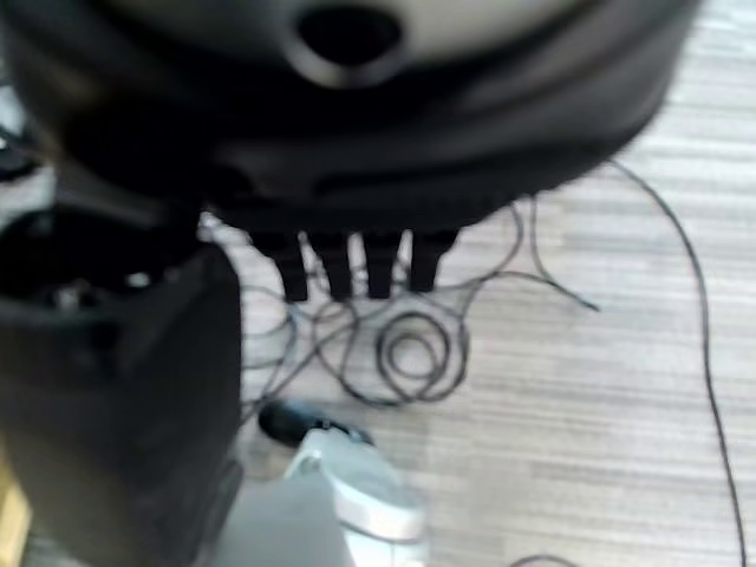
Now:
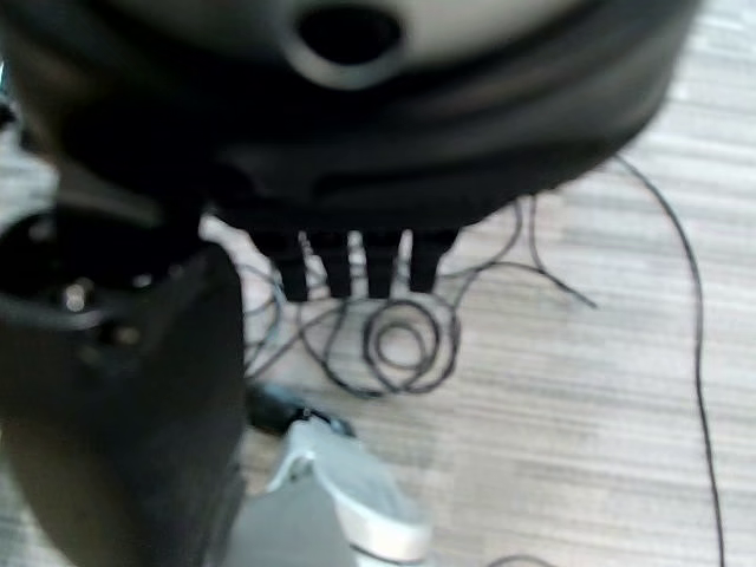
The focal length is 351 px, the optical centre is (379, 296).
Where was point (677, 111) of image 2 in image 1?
[673, 113]
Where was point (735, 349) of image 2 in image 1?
[743, 342]
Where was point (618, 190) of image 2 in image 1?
[616, 194]
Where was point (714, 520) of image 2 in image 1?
[732, 512]
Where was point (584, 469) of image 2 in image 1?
[598, 468]
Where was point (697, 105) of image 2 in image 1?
[689, 106]
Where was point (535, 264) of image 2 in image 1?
[538, 271]
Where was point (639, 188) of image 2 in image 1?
[637, 191]
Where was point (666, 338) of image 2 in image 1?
[673, 335]
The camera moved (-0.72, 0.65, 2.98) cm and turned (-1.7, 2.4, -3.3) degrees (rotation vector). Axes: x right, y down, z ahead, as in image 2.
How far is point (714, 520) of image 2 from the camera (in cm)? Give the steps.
Same point in image 1: (732, 512)
Lens distortion: too large to triangulate
Estimated depth ≈ 44.8 cm
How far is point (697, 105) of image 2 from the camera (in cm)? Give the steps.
Same point in image 1: (689, 106)
Lens distortion: small
Without the rotation = (689, 106) rotated by (1.7, -2.4, 3.3) degrees = (679, 117)
Disparity in x = 679 − 697 = -18 px
Pixels from centre = 679 − 379 = 300 px
Depth = (focal length × move right − pixels from centre × move ahead) / disparity = (351 × (-0.72) − 300 × 2.98) / (-18) = (-252.72 − 894) / (-18) = -1146.72 / (-18) = 63.7 cm
